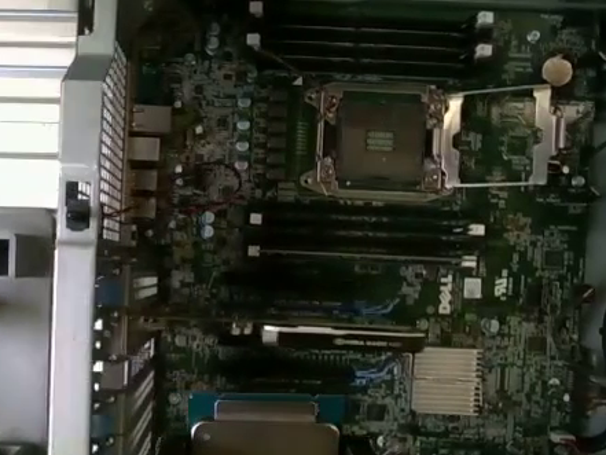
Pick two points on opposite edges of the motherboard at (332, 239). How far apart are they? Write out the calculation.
Physical span ≈ 30.0 cm
Opposite edges: (142, 239), (584, 239)
Span in the image = 584 - 142 = 442 px
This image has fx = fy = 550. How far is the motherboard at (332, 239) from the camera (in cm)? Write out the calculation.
Depth = focal length * physical span / span in the image = 550 * 30.0 / 442 = 37.3 cm
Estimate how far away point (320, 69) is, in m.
0.361
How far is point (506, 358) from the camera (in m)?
0.369
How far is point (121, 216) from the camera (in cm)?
33.0
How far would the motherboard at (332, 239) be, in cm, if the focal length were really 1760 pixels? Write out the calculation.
Depth = focal length * physical span / span in the image = 1760 * 30.0 / 442 = 119.5 cm
